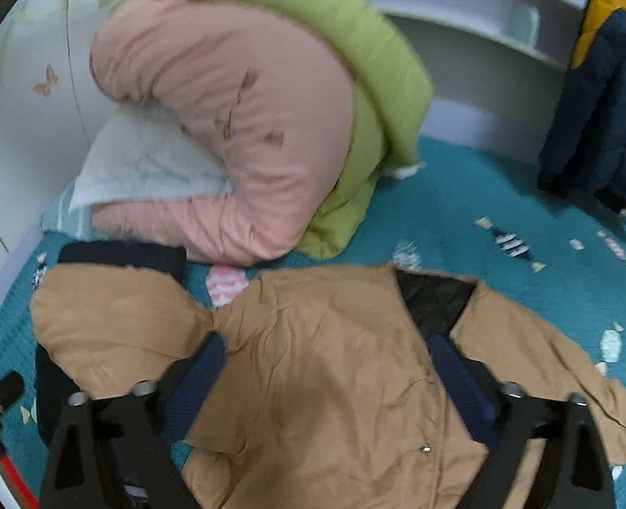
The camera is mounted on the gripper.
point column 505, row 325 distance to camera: 0.290m
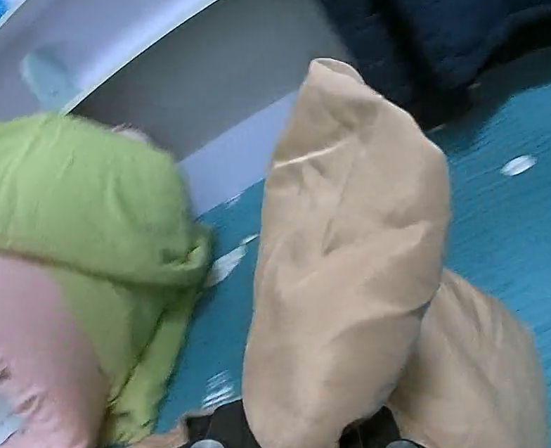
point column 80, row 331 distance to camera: 0.513m
